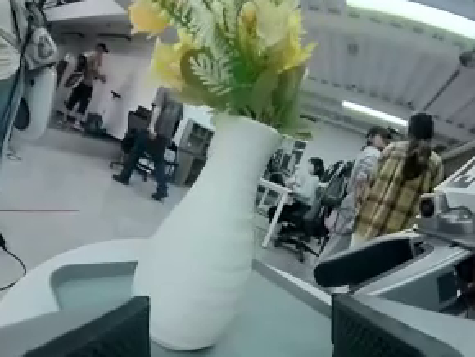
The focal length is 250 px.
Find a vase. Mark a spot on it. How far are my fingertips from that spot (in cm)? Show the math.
Where the fingertips would meet: pixel (259, 291), depth: about 11.0 cm
Vase: pixel (197, 262), depth: about 17.4 cm
Ahead = object depth - fingertip depth = 17.4 - 11.0 = 6.4 cm
Right of the fingertips: about -4.1 cm
Down from the fingertips: about 0.9 cm
Distance = sqrt(ahead^2 + right^2 + down^2) = sqrt(6.4^2 + (-4.1)^2 + 0.9^2) = 7.7 cm
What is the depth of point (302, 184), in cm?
311.0
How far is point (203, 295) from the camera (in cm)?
17.1
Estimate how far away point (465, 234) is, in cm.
14.9
